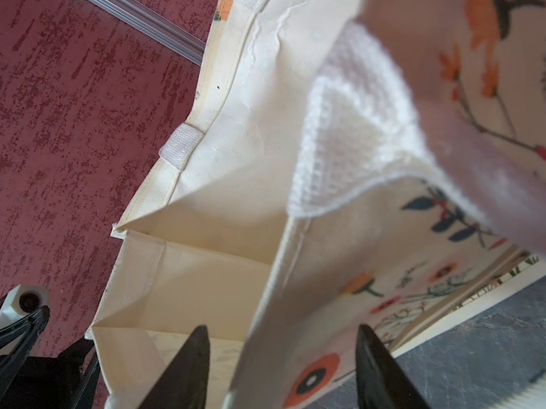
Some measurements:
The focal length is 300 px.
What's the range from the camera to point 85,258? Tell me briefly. Around 0.537 metres.
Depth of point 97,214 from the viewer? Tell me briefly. Roughly 0.547 metres.
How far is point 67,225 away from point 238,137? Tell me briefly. Close to 0.436 metres.
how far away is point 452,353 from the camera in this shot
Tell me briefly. The camera is 0.291 metres from point 452,353.
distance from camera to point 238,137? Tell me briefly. About 0.245 metres.
